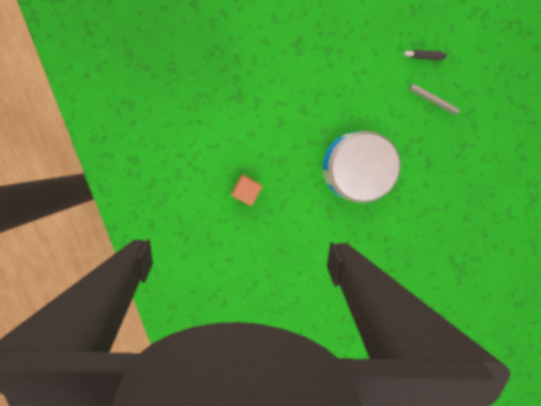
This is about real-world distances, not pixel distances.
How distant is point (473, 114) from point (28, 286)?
1.42 meters

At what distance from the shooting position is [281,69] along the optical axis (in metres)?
0.39

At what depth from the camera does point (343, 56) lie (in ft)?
1.30

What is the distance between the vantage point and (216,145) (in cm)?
39.6

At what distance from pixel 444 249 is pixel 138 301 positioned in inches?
16.36

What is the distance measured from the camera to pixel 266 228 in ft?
1.39

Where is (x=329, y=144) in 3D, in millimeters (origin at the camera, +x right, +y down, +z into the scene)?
(71, -74, 414)

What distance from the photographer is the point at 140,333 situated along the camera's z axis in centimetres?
119.1

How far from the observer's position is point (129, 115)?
0.38m

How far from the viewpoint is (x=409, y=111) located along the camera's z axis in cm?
41.9

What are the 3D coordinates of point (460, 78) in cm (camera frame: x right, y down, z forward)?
(22.9, -15.3, 42.0)

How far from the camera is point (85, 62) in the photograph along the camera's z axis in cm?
35.9
